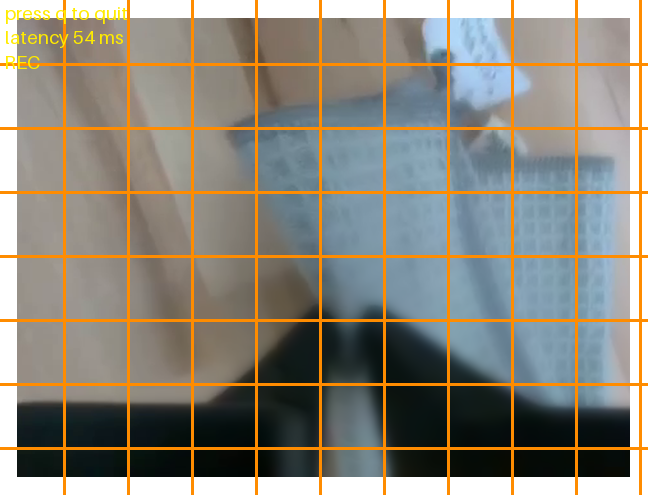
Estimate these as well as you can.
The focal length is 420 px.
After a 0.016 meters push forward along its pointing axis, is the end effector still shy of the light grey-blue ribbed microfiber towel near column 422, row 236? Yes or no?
Yes.
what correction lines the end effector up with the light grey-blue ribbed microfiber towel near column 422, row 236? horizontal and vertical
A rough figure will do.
0.02 meters right; 0.01 meters up.
